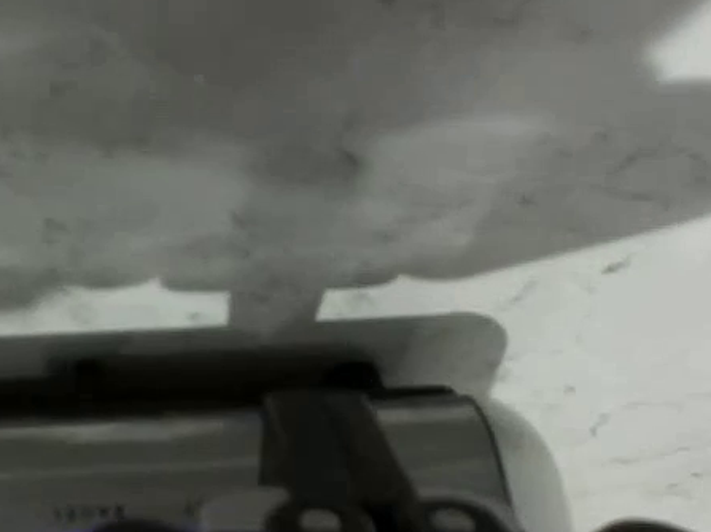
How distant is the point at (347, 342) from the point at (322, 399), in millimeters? About 57 millimeters
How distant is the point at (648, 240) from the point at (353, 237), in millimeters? About 50 millimeters
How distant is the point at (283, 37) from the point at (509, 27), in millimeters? About 29 millimeters
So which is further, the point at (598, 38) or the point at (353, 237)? The point at (353, 237)
